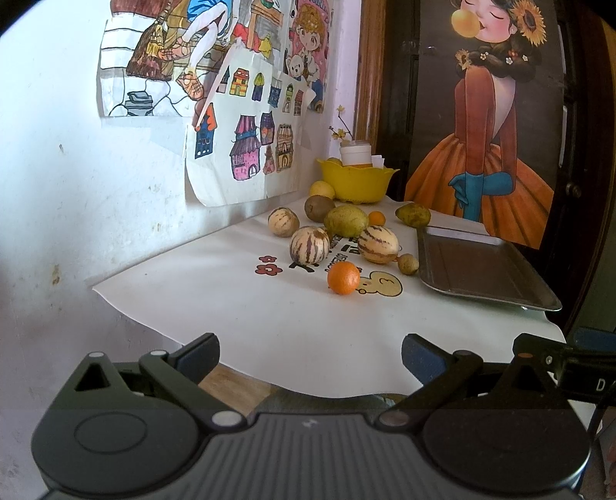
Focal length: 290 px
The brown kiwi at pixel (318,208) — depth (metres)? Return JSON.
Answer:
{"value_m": 0.509}
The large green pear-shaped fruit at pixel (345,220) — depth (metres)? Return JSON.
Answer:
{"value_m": 0.439}
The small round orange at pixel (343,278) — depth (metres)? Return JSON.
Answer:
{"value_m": 0.279}
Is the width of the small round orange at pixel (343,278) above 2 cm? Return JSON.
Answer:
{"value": true}
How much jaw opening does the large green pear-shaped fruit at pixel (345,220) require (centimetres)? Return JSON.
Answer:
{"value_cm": 7.3}
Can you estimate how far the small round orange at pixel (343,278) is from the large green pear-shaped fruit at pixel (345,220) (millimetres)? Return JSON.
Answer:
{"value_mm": 182}
